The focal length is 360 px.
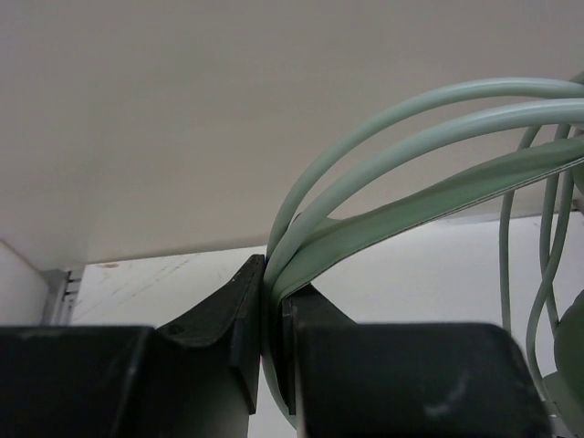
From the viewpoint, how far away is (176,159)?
0.56 m

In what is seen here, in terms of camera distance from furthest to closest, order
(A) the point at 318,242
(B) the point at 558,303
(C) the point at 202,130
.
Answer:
(B) the point at 558,303
(C) the point at 202,130
(A) the point at 318,242

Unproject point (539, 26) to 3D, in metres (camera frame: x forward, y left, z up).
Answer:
(0.467, -0.324, 0.261)

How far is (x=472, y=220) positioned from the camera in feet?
2.57

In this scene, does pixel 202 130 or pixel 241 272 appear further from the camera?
pixel 202 130

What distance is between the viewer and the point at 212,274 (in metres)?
0.73

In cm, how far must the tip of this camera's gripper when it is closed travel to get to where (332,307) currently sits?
6.2

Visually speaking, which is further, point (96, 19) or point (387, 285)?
point (387, 285)

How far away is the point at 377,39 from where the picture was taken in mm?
451

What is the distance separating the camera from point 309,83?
489 millimetres

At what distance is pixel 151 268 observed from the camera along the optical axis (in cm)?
74.1

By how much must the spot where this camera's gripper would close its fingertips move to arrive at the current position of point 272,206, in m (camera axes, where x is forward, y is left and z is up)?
(0.539, 0.036, 0.050)

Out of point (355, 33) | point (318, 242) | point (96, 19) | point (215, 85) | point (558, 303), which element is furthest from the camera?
point (558, 303)

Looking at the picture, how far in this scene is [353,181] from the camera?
0.10 metres

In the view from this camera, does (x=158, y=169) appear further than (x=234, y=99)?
Yes

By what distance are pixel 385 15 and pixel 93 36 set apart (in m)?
0.34

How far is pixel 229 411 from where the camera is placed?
6.7 cm

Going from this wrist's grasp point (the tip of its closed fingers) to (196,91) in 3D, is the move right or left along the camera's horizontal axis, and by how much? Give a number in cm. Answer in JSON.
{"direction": "left", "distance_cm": 12.5}

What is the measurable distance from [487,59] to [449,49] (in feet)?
0.22

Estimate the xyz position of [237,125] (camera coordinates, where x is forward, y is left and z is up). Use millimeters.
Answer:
(528, 84, 146)

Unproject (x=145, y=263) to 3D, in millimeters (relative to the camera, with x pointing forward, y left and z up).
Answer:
(750, 314, -83)

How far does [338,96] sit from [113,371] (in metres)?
0.53

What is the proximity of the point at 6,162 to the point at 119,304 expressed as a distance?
0.31 meters

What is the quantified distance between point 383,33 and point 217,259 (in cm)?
51.6

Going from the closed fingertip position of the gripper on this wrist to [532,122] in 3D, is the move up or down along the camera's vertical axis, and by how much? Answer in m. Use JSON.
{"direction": "up", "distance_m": 0.043}

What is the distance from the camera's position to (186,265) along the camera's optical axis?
29.30 inches

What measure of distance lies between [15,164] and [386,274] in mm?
661
